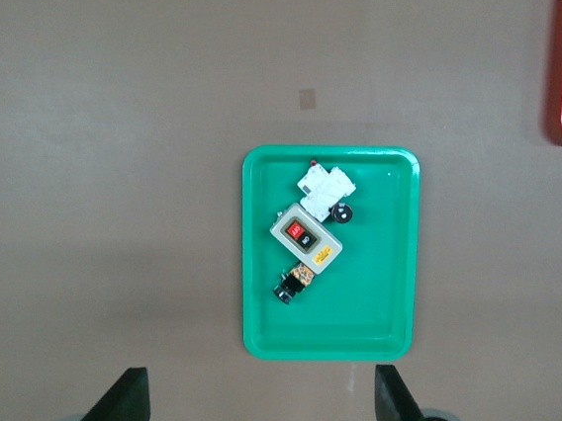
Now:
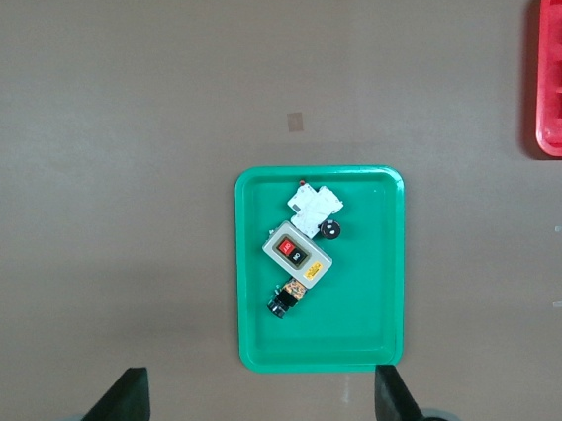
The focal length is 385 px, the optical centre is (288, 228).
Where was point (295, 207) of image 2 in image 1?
[305, 188]
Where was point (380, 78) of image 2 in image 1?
[398, 54]
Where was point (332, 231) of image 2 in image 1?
[344, 215]
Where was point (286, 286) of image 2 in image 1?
[293, 270]
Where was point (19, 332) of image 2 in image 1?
[14, 312]
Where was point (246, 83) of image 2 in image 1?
[257, 56]
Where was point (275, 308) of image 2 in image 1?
[281, 294]
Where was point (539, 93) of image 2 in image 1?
out of view
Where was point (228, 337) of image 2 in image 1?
[231, 322]
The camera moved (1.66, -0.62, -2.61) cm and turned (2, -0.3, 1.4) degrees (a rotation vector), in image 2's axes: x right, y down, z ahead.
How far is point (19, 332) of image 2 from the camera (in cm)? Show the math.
In image 1: (14, 312)
Lens distortion: small
With the camera's turn undone = (14, 312) rotated by (-2, 0.3, -1.4) degrees = (17, 333)
Shift in x = 17 - 19 = -2 px, too small to triangulate
Depth by eye ≈ 64.0 cm
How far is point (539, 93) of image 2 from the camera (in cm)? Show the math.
In image 1: out of view, so can't triangulate
Depth by eye ≈ 59.4 cm
